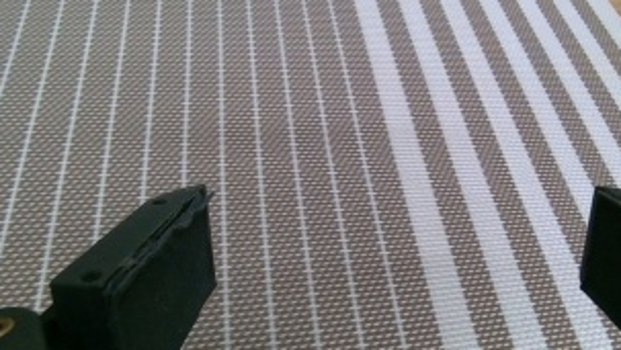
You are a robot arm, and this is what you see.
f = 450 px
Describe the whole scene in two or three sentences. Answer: A woven, grey-brown fabric-like surface with white stripes fills most of the view. The stripes are thin on the left and in the middle, and much wider toward the right. Dark gripper fingers reach in from the lower left and the right edge, with nothing held between them.
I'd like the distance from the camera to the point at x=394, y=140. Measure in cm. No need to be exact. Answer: 17
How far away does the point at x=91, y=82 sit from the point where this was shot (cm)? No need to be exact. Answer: 18
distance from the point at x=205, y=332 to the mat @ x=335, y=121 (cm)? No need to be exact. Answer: 9
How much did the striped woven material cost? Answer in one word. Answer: Unknown
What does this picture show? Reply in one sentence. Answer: It shows a woven grey-brown surface with white stripes, seen between two dark gripper fingers.
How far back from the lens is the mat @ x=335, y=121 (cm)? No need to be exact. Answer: 18
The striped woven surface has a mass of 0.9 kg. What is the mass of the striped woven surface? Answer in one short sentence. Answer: Its mass is 0.9 kg.
